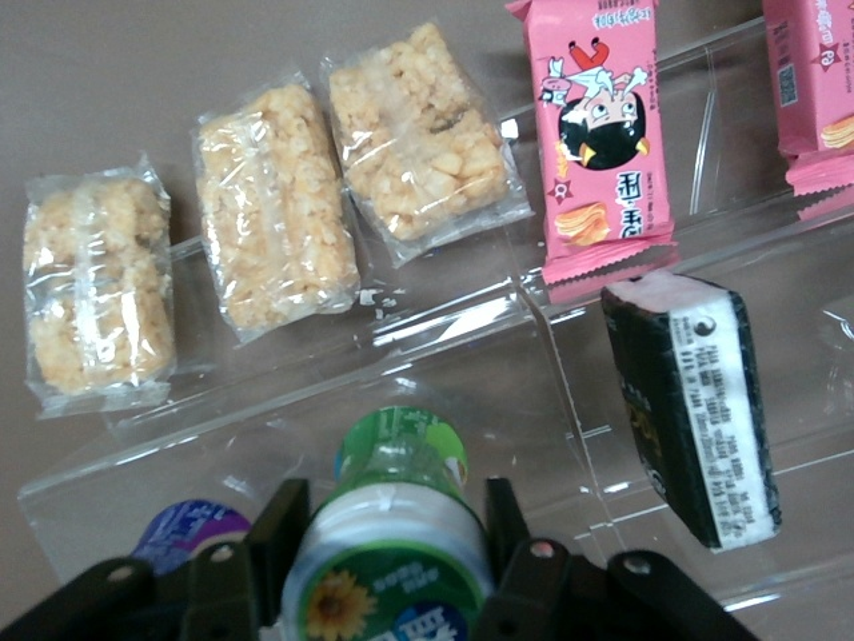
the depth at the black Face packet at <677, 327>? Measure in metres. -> roughly 0.135 m
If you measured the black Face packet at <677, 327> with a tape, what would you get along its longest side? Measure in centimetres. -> roughly 8.5 cm
